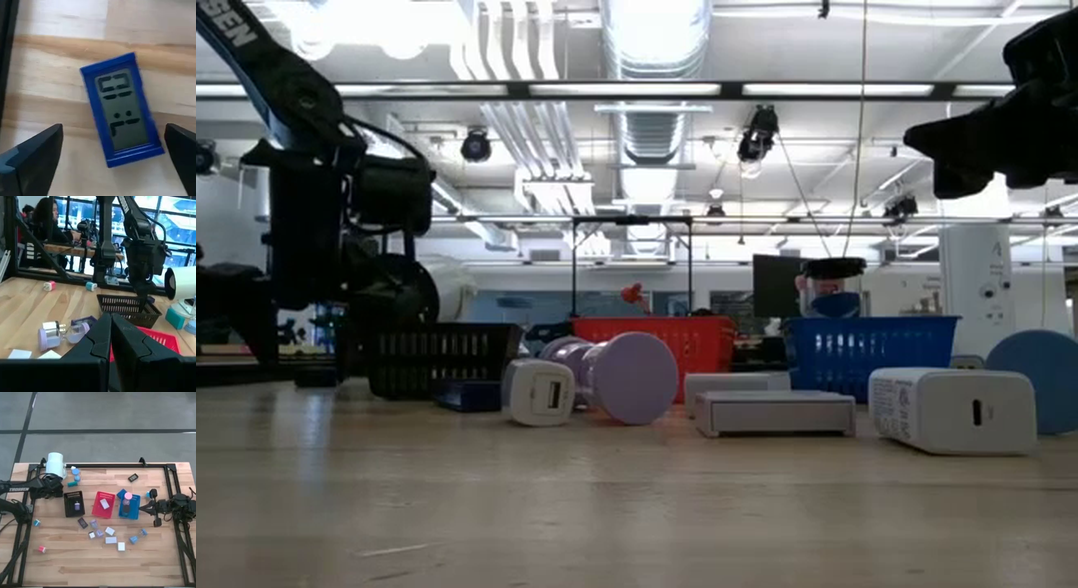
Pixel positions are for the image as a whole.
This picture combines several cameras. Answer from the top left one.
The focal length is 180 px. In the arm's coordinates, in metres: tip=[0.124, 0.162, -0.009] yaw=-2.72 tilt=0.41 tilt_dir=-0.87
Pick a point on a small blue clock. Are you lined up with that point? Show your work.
Small blue clock: at (122, 116)
Where the gripper would land: (115, 130)
Gap right in the picture ≈ 0.004 m
Gap up in the picture ≈ 0.008 m
Picture right, in the arm's axes = (cos(yaw), sin(yaw)) = (cos(-2.72), sin(-2.72)) = (-0.912, -0.409)
Picture up, in the arm's axes = (-sin(yaw), cos(yaw)) = (0.409, -0.912)
Move = gap right × picture right + gap up × picture up = 0.004 × (-0.912, -0.409) + 0.008 × (0.409, -0.912) = (0.000, -0.009) m
Goal = tip + move = (0.124, 0.162) + (0.000, -0.009) = (0.124, 0.153) m
Distance to move = √(0.000² + (-0.009)²) = 0.009 m
Lined up (within 0.02 m)? 0.009 < 0.02, so yes
